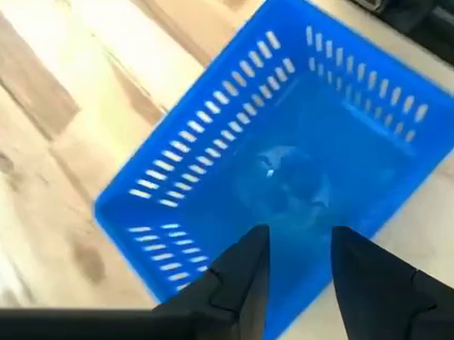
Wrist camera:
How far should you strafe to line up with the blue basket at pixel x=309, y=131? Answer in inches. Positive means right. +0.4
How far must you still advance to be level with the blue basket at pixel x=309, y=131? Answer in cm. 12.1
